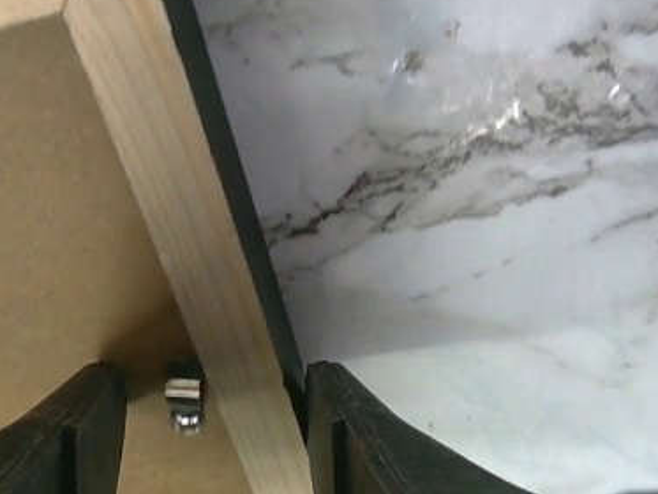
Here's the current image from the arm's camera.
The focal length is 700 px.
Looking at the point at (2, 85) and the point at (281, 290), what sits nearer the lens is the point at (2, 85).
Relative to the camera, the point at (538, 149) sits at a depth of 5.2 inches.
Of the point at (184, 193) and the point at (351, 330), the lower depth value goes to the point at (184, 193).
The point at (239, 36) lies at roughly 4.8 inches from the camera.
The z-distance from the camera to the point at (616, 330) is 6.0 inches.
